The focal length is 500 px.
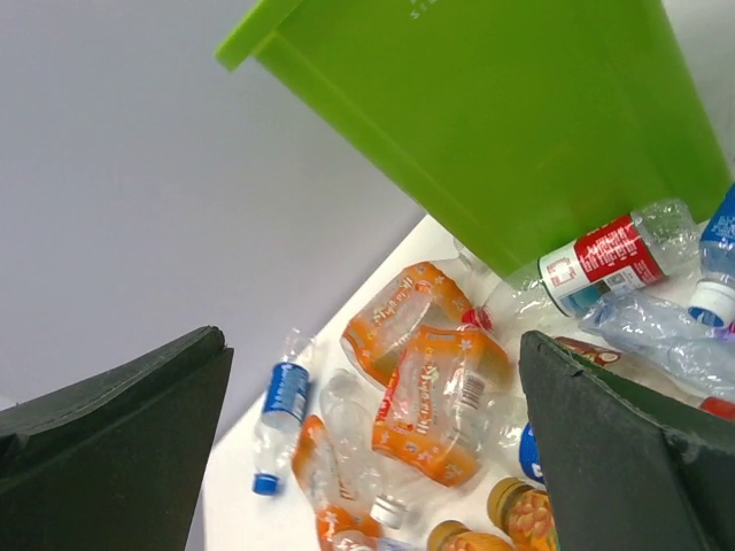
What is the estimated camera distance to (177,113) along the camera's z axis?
0.65 m

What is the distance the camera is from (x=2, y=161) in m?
0.61

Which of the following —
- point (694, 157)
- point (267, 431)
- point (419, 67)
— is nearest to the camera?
point (419, 67)

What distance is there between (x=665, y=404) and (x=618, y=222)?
371 mm

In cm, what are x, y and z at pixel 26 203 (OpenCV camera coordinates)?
(-42.5, -8.9, 63.3)

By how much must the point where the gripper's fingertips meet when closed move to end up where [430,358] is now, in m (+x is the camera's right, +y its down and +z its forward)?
(0.061, 0.064, 0.341)

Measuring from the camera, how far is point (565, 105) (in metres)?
0.37

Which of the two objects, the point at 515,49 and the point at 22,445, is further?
the point at 515,49

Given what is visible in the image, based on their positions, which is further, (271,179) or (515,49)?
(271,179)

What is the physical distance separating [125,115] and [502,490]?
0.60 m

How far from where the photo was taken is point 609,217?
0.44 metres

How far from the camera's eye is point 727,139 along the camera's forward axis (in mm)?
465

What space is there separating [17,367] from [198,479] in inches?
28.47

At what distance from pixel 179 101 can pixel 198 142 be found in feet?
0.18

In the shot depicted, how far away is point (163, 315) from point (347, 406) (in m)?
0.34

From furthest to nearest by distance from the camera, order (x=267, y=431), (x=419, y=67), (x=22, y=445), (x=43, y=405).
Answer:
(x=267, y=431), (x=419, y=67), (x=43, y=405), (x=22, y=445)

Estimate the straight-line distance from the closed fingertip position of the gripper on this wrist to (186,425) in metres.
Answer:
0.06

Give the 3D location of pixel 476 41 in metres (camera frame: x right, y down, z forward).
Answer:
(0.075, -0.162, 0.341)

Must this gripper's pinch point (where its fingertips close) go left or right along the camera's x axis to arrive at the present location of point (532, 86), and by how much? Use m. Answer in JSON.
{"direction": "right", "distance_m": 0.120}

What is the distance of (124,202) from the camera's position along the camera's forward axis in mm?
667

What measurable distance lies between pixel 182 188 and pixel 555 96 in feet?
1.65

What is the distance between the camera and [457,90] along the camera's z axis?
0.37 m

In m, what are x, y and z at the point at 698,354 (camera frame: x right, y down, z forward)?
(0.236, 0.056, 0.341)

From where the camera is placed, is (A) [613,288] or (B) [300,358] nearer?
(A) [613,288]

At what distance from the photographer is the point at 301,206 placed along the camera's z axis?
741mm

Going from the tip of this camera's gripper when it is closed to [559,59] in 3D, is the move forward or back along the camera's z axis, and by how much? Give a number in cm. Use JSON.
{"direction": "forward", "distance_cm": 19.3}

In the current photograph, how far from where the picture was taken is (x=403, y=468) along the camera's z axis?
45.2 centimetres
